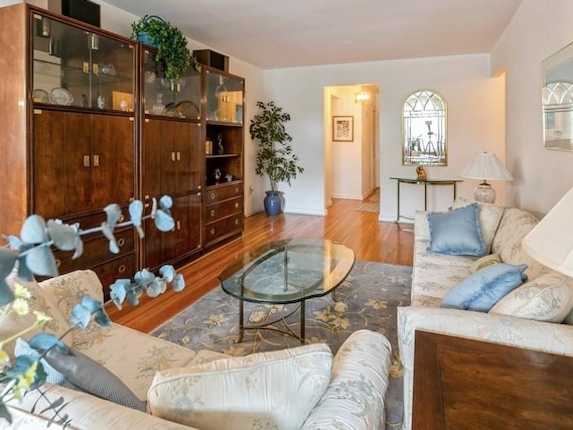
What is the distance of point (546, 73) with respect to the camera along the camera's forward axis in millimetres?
2888

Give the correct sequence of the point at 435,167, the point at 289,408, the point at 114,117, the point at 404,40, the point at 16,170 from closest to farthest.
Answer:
the point at 289,408 → the point at 16,170 → the point at 114,117 → the point at 404,40 → the point at 435,167

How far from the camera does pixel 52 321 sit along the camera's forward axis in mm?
1502

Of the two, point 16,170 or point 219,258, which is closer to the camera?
point 16,170

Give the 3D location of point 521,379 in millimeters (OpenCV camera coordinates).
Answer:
(613, 429, 1038)

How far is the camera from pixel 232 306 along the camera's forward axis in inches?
127

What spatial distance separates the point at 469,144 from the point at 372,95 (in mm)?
3721

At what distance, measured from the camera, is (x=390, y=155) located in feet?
21.7

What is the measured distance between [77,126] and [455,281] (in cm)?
285

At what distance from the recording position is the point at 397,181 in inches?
258

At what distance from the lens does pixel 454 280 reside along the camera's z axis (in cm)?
256

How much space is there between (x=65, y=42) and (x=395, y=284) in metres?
3.31

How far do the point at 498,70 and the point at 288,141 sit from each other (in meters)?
3.52

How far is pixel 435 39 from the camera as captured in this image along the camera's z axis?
515 centimetres

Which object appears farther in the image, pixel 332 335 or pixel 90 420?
pixel 332 335

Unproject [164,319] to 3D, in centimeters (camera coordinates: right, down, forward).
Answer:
(-91, 78, 298)

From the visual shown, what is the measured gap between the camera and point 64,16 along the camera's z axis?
2.82 meters

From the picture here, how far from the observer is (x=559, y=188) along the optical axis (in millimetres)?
2671

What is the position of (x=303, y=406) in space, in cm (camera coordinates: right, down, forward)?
(4, 46, 96)

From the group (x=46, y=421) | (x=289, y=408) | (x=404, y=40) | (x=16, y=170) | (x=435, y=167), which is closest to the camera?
(x=46, y=421)

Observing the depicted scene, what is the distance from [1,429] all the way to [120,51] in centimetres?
323

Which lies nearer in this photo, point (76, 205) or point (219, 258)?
point (76, 205)

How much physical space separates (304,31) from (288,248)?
9.08 feet
